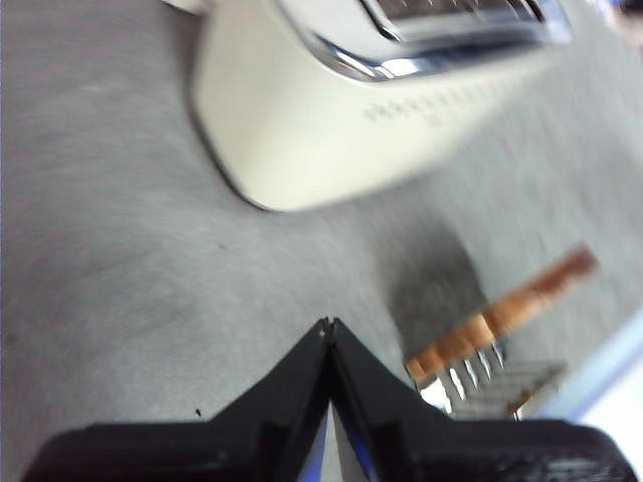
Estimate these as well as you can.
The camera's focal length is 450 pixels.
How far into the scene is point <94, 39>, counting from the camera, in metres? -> About 0.396 metres.
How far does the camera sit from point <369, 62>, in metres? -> 0.237 metres.
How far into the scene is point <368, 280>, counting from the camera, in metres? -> It's 0.394 metres away.
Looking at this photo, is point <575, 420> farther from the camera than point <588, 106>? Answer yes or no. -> no
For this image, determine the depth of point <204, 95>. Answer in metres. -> It's roughly 0.327 metres from the lens.
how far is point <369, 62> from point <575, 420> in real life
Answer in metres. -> About 0.369 metres, straight-line.
